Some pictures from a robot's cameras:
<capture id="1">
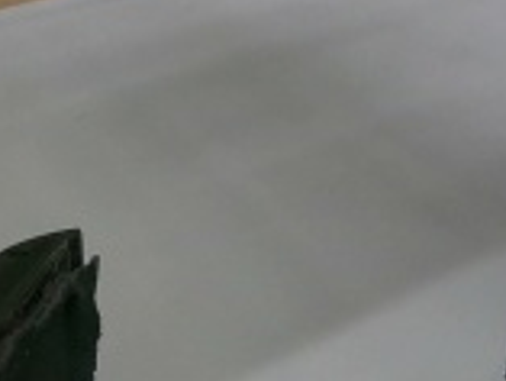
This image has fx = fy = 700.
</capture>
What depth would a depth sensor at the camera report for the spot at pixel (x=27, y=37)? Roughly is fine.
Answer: 16 inches
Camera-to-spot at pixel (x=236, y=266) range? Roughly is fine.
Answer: 10 inches
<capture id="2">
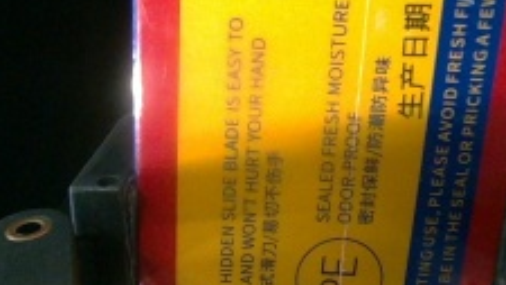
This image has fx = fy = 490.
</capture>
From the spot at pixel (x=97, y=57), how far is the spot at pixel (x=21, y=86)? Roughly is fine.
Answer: 6 inches
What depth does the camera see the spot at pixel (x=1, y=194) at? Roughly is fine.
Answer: 37 inches
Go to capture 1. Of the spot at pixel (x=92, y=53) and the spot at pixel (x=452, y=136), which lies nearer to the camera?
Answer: the spot at pixel (x=452, y=136)
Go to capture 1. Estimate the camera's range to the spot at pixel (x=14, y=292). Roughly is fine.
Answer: 3 inches
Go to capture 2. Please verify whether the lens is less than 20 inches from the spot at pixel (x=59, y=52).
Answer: no
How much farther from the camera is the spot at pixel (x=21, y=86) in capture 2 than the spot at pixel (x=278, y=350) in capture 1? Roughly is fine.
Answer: 27 inches
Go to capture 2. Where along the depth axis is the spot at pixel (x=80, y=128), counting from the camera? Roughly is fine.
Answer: 40 inches
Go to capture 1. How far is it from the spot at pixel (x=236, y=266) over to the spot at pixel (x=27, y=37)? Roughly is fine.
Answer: 9 inches
